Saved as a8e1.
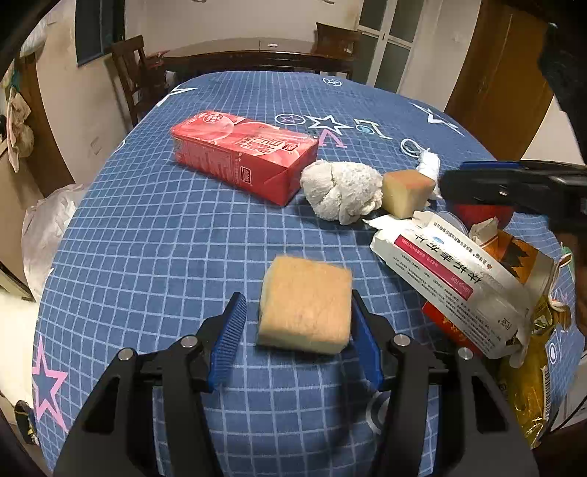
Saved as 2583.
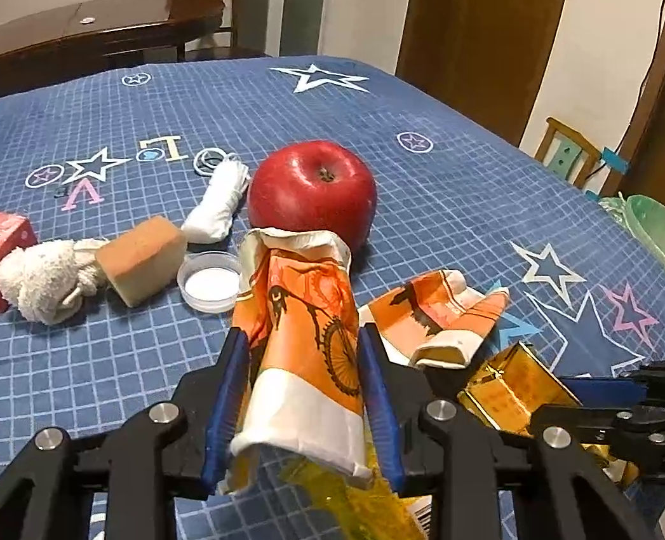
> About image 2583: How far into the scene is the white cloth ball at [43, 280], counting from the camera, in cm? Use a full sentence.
Looking through the camera, the white cloth ball at [43, 280] is about 16 centimeters away.
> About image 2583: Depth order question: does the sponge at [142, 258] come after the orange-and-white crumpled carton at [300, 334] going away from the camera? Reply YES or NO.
YES
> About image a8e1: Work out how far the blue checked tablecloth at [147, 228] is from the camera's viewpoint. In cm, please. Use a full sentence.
The scene depth at the blue checked tablecloth at [147, 228] is 14 centimeters.
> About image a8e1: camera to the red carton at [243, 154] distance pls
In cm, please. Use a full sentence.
As far as I can tell, the red carton at [243, 154] is 15 centimeters from the camera.
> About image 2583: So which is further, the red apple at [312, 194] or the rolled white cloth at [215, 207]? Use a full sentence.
When the red apple at [312, 194] and the rolled white cloth at [215, 207] are compared by camera distance, the farther is the rolled white cloth.
